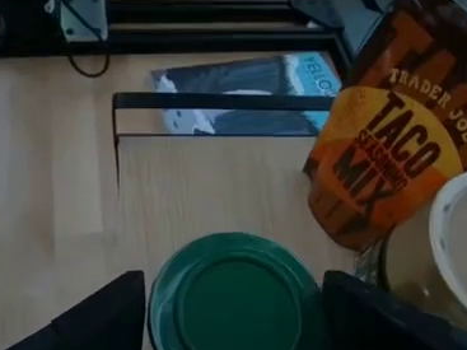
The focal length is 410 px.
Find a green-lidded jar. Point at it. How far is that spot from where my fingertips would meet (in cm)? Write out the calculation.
Where the fingertips would meet: pixel (235, 289), depth ≈ 10.9 cm
Green-lidded jar: pixel (234, 321), depth ≈ 9.8 cm
Forward = object depth - fingertip depth = 9.8 - 10.9 = -1.1 cm
Right of the fingertips ≈ -0.1 cm
Down from the fingertips ≈ 0.6 cm
Straight-line distance = √(forward² + right² + down²) = √((-1.1)² + (-0.1)² + 0.6²) = 1.3 cm
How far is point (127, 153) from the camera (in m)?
0.247
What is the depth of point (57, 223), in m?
0.380
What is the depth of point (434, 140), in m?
0.162
